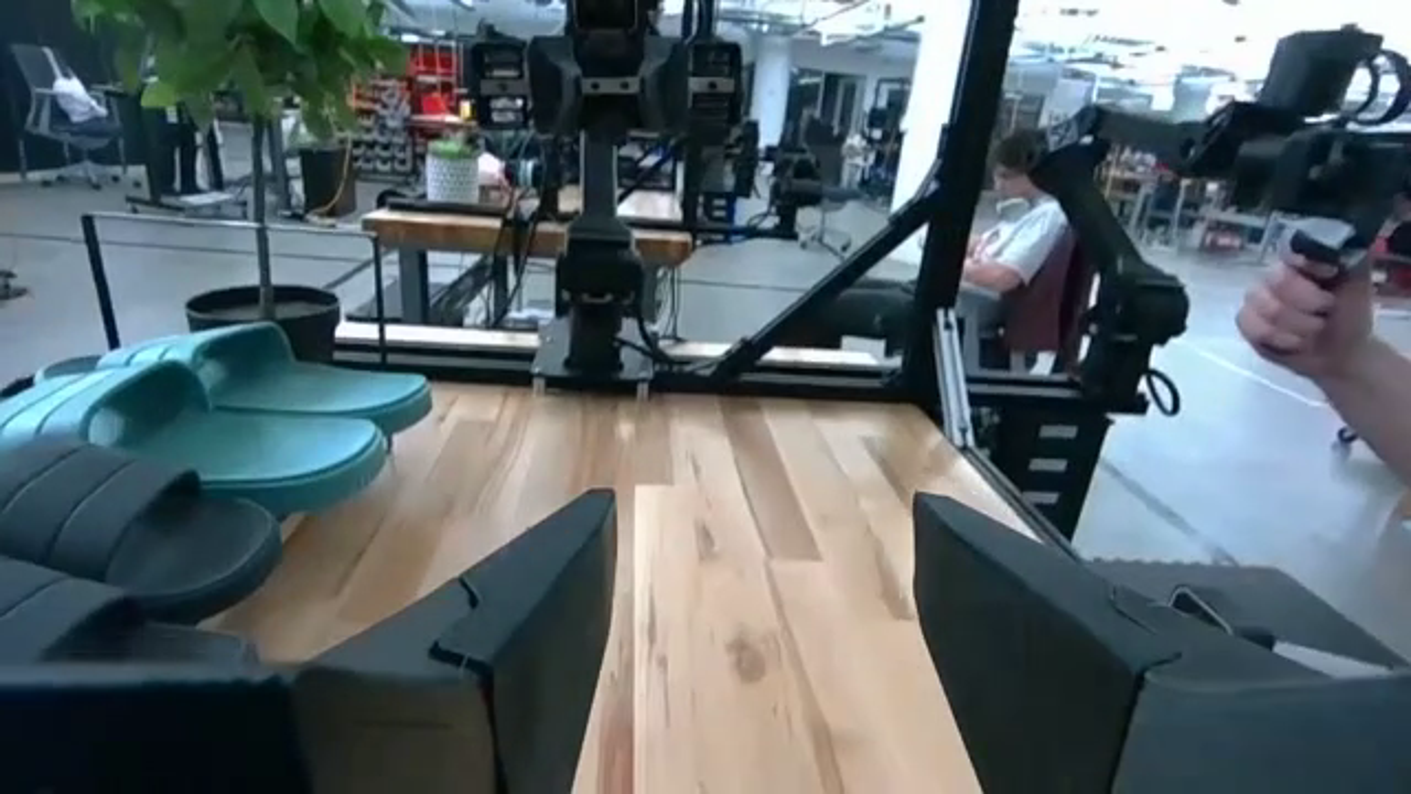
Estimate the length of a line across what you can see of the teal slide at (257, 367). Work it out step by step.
Actual size ≈ 20.9 cm
Edges: (129, 348), (427, 394)
Size in pixels = √((427 − 129)² + (394 − 348)²) = 302 px
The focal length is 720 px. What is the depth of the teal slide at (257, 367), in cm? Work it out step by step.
Distance from the camera = focal length × actual size ÷ size in pixels = 720 × 20.9 ÷ 302 = 49.8 cm
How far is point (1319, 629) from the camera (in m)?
2.104
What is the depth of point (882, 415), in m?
0.814
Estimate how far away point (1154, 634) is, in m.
0.062
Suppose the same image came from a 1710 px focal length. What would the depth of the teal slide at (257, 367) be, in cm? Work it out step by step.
Distance from the camera = focal length × actual size ÷ size in pixels = 1710 × 20.9 ÷ 302 = 118.3 cm
